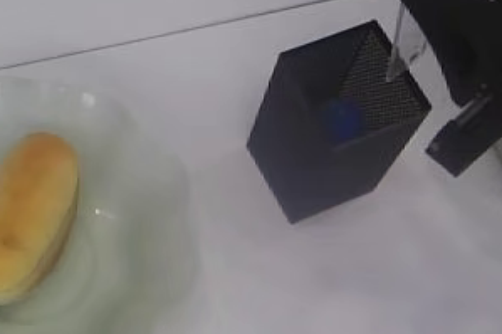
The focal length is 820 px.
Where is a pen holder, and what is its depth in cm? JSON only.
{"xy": [311, 123], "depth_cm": 49.3}
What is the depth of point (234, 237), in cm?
57.6
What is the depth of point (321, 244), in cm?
58.1
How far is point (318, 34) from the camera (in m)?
0.646
